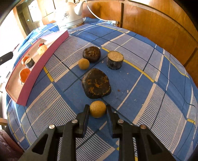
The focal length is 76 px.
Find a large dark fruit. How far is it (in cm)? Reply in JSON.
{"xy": [96, 83], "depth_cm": 11.5}
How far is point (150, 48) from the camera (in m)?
0.192
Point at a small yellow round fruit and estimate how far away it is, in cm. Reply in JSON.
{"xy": [98, 109], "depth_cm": 10.5}
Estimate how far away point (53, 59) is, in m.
0.182
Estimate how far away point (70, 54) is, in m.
0.185
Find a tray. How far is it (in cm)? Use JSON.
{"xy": [37, 66], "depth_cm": 14.4}
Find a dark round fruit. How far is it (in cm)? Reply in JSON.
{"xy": [91, 52], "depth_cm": 15.5}
